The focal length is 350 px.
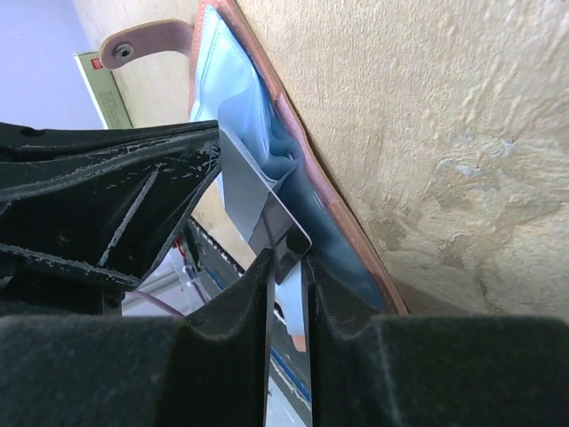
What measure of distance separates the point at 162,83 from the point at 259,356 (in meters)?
0.24

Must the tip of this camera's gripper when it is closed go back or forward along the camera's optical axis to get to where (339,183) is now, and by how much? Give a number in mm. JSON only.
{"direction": "back", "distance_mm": 31}

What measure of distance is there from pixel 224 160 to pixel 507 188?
112mm

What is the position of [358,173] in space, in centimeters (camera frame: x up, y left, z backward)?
(1.4, -2.1, -10.7)

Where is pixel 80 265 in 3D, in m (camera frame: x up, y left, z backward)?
(-0.019, 0.087, -0.143)

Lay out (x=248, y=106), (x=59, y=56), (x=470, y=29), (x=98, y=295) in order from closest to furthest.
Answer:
(x=470, y=29), (x=248, y=106), (x=98, y=295), (x=59, y=56)

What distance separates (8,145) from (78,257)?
4.9cm

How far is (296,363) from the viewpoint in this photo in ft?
0.81

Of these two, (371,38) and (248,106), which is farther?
(248,106)

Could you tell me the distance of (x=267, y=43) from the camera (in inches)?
4.78

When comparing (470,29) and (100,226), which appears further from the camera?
(100,226)

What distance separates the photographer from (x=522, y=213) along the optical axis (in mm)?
68

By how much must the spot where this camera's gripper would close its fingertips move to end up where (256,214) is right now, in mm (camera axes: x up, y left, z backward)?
(17, 14, -9)

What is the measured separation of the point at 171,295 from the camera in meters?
0.84

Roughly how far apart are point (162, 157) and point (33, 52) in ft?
2.01

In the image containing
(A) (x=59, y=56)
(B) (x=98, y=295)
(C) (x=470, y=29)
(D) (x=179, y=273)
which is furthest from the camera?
(D) (x=179, y=273)

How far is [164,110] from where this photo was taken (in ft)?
0.98

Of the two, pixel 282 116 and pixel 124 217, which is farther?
pixel 124 217

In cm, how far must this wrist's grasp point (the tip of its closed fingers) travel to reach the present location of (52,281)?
10.4

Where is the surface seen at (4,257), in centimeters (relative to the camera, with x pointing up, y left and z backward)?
(-1.4, 10.3, -12.4)

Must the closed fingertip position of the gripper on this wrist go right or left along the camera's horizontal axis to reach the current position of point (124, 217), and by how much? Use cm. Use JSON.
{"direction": "left", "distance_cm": 7.1}

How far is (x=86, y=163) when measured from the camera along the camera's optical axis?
0.13 meters

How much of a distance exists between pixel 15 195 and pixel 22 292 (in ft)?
0.14

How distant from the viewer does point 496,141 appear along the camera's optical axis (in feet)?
0.22

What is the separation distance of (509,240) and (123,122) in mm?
546

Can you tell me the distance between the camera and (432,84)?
2.90 inches

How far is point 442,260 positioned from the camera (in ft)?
0.30
